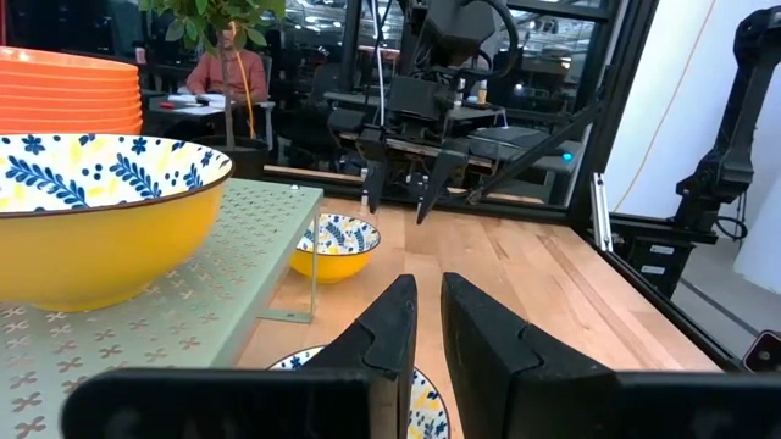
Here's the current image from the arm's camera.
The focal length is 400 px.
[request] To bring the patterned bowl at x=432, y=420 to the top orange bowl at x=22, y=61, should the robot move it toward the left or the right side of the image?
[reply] left
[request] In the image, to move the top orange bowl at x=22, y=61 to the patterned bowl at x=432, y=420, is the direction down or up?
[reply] down
